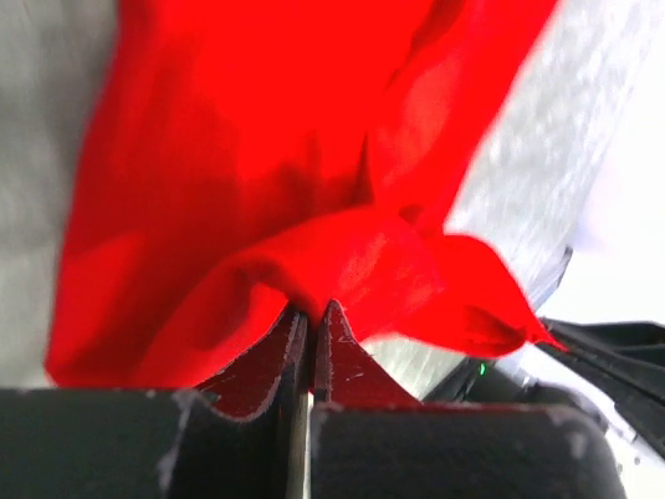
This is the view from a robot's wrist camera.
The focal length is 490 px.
Prompt: the depth at the point at (578, 16)?
A. 178 mm B. 352 mm
Response: B

Prompt: Compared with the point at (497, 248), is the point at (420, 133) closer to the camera?
A. No B. Yes
Response: B

Prompt: Work out which of the point at (548, 230) and the point at (224, 72) is closer to the camera.
A. the point at (224, 72) B. the point at (548, 230)
Response: A

Prompt: Give me the direct distance from the point at (463, 15) to the point at (274, 177).
A. 200 mm B. 114 mm
Response: B

Prompt: What's the distance to the point at (463, 15) from the camera position?
A. 465 mm B. 217 mm C. 101 mm
Response: B

Prompt: Camera-to-point at (274, 177) range?
A. 29 mm B. 55 mm C. 104 mm D. 196 mm
Response: D

Prompt: What is the Euclidean distance between the point at (578, 16) and the point at (497, 248)?
A. 129 mm B. 344 mm C. 211 mm
Response: C

Prompt: What distance is there between the point at (420, 133) and the point at (224, 72)?
A. 56 mm B. 122 mm
Response: B

